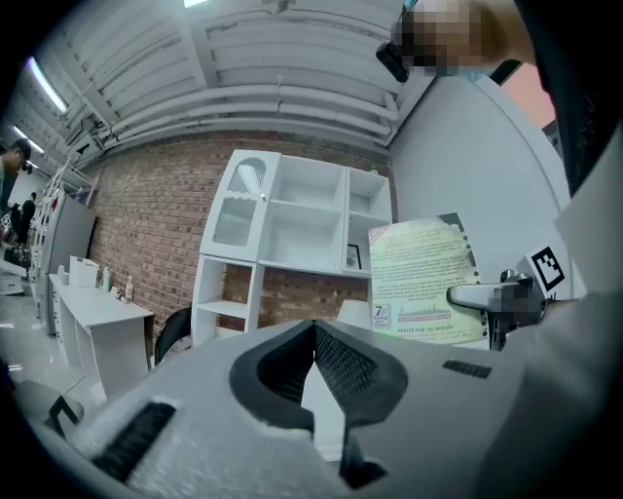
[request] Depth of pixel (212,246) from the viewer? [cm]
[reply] 61.5cm
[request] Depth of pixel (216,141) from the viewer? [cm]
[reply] 109.0cm
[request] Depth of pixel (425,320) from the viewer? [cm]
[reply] 16.2cm
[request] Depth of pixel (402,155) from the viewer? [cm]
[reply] 111.3cm
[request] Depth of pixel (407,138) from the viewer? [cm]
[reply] 102.1cm
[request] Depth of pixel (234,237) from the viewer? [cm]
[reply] 64.5cm
